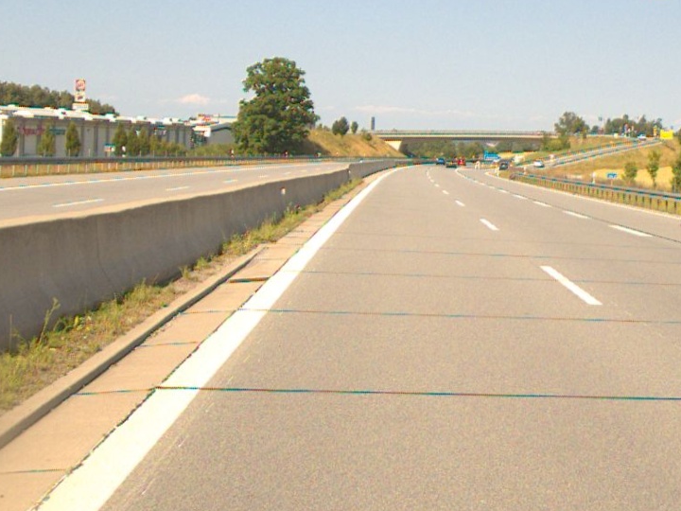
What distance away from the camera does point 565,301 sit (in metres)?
16.8

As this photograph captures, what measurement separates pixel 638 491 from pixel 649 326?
24.5ft

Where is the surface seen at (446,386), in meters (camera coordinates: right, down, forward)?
(0.72, 0.84, 10.30)

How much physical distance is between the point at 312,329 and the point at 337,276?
19.6 ft

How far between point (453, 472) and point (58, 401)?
3.06 m

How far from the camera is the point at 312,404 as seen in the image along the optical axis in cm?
962

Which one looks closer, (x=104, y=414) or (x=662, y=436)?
(x=662, y=436)

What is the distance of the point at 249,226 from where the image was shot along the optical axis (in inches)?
1062

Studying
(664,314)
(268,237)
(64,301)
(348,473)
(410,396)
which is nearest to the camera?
(348,473)

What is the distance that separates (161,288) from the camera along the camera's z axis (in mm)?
16346

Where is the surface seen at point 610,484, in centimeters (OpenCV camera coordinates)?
(129, 104, 728)

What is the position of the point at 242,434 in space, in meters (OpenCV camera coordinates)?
(-0.54, 0.94, 8.64)

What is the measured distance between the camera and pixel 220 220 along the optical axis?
2392cm

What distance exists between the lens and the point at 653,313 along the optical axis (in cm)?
1561

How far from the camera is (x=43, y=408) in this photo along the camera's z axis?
30.5 feet

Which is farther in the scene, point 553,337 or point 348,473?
point 553,337

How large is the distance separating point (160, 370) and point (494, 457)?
3.85 metres

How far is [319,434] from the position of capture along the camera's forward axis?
334 inches

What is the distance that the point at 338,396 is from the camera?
9933 millimetres

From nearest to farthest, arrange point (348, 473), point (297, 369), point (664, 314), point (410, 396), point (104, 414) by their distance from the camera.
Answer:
point (348, 473)
point (104, 414)
point (410, 396)
point (297, 369)
point (664, 314)

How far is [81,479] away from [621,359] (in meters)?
5.78

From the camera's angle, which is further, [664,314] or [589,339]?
[664,314]

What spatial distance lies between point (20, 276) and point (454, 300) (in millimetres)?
5952
